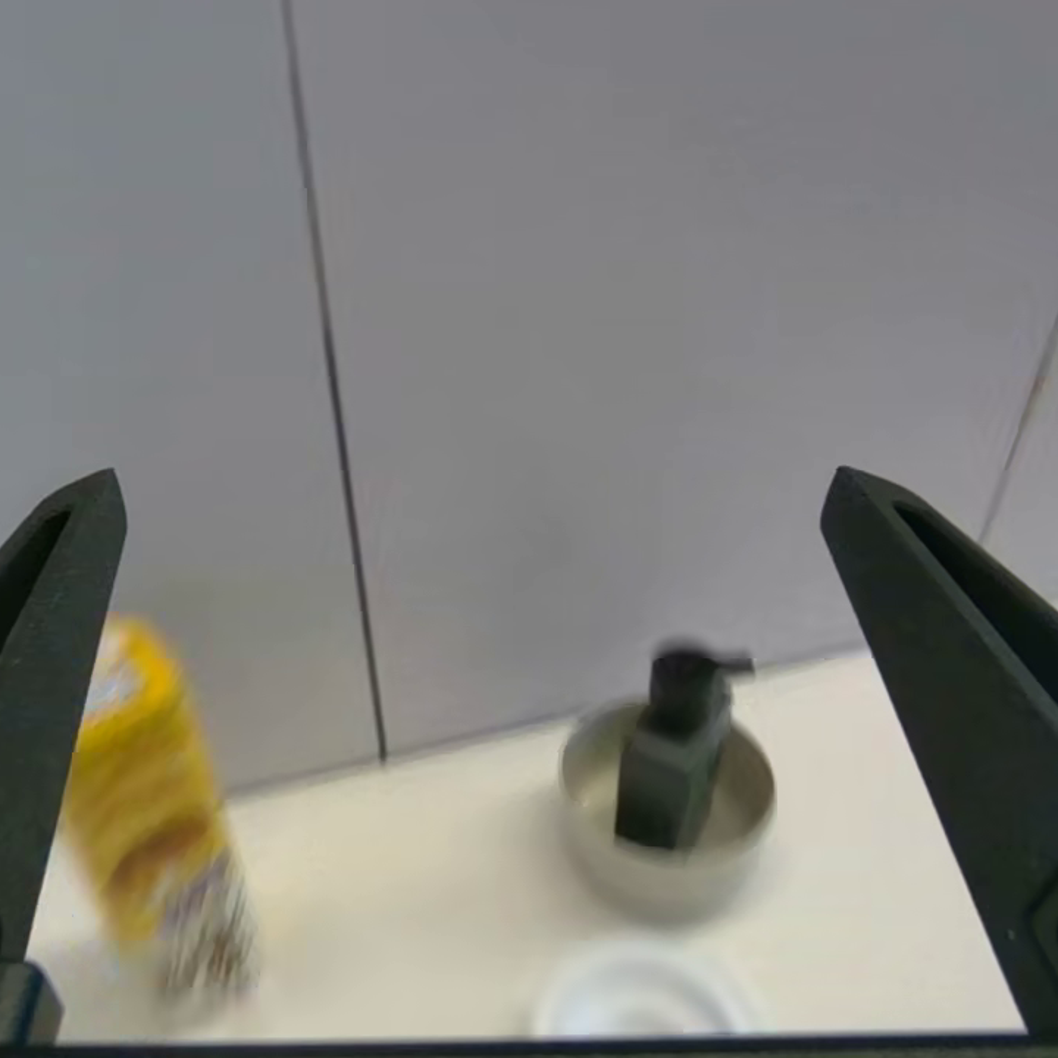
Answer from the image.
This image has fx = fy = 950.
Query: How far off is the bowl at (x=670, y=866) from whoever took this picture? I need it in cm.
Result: 48.4 cm.
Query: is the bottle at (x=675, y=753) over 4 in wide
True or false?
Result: False.
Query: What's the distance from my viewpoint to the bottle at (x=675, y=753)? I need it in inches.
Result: 18.1 in.
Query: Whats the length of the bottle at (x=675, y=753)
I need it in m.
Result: 0.112 m.
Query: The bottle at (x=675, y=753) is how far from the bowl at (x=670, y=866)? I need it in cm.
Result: 6.8 cm.
